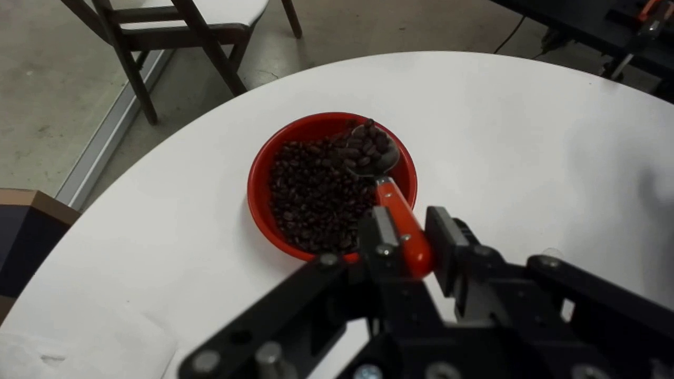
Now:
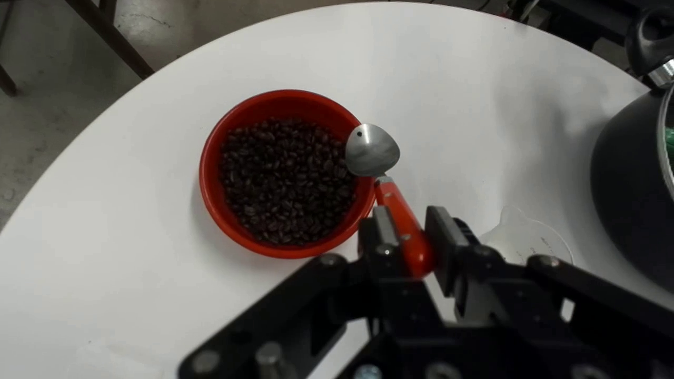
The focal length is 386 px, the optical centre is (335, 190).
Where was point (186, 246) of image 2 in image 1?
[228, 241]
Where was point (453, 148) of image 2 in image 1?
[511, 194]
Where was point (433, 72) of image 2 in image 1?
[501, 118]
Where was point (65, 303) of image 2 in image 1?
[119, 268]
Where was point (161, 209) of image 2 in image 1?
[216, 204]
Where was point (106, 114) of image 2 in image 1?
[195, 121]
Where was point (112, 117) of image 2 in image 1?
[199, 124]
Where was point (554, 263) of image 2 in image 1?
on the gripper
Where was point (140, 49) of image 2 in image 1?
hidden
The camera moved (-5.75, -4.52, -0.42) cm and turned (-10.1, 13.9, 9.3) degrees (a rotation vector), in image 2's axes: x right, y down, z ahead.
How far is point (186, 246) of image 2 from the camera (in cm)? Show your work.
In image 1: (228, 241)
Lens distortion: small
Without the rotation = (228, 241) rotated by (10.1, -13.9, -9.3) degrees = (125, 200)
Disparity in x = 125 - 186 = -61 px
Pixels from centre = 125 - 335 = -210 px
Depth = (focal length × move right - pixels from centre × move ahead) / disparity = (386 × (-5.75) - (-210) × (-0.42)) / (-61) = (-2219.5 - 88.2) / (-61) = -2307.7 / (-61) = 37.8 cm
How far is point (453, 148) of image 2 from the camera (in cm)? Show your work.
In image 1: (511, 194)
Lens distortion: small
Without the rotation = (511, 194) rotated by (10.1, -13.9, -9.3) degrees = (403, 108)
Disparity in x = 403 - 453 = -50 px
Pixels from centre = 403 - 335 = 68 px
Depth = (focal length × move right - pixels from centre × move ahead) / disparity = (386 × (-5.75) - 68 × (-0.42)) / (-50) = (-2219.5 - (-28.56)) / (-50) = -2190.94 / (-50) = 43.8 cm
